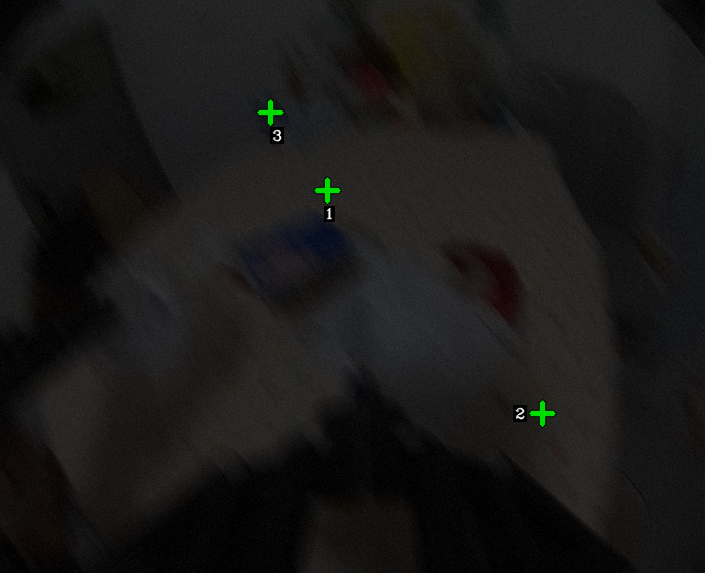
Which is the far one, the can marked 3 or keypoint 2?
the can marked 3
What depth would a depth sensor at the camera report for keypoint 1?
35.0 centimetres
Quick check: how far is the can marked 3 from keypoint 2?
77.6 centimetres
